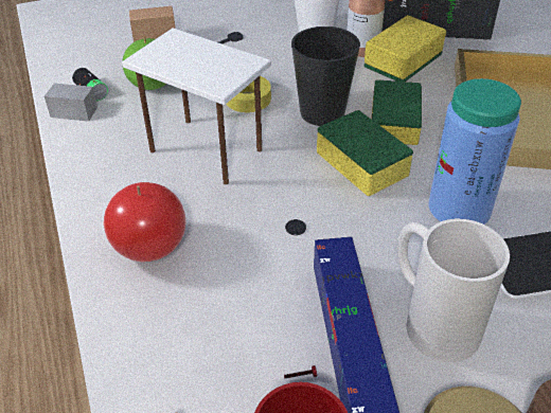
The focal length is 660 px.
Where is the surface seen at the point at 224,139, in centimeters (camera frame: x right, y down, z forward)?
(-5.5, -7.2, 70.2)

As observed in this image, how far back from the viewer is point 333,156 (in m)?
0.754

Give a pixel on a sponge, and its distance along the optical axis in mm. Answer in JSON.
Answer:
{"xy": [398, 109], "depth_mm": 793}

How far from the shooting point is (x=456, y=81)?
889 millimetres

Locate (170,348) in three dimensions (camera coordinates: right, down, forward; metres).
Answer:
(-0.094, 0.127, 0.590)

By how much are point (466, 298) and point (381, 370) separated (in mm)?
88

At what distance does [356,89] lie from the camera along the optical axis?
0.881 meters

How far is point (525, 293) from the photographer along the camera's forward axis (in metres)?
0.620

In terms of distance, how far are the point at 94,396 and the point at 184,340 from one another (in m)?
0.089

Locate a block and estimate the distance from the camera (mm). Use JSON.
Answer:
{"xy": [71, 102], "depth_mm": 820}

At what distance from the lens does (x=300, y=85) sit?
793mm

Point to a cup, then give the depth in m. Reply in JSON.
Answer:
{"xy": [324, 76], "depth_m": 0.762}

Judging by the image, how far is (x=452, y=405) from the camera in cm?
50.9

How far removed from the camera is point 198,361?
1.905ft

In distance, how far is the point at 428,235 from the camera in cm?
53.6
